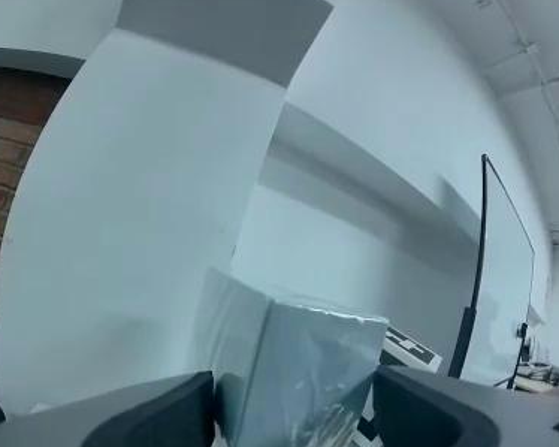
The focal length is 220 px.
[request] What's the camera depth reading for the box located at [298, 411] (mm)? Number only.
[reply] 55
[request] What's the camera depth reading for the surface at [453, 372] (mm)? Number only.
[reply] 467
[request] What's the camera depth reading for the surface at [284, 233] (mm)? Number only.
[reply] 633
